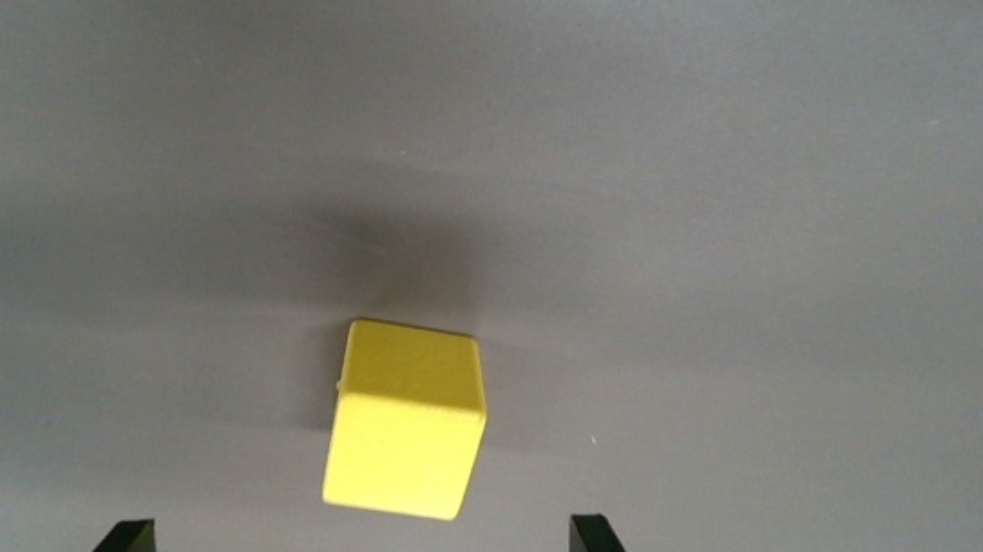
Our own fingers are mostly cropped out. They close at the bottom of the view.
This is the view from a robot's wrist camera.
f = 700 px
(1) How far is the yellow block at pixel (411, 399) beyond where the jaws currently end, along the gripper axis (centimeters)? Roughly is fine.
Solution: Roughly 7 cm.
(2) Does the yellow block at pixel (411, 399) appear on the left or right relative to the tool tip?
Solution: That's right.
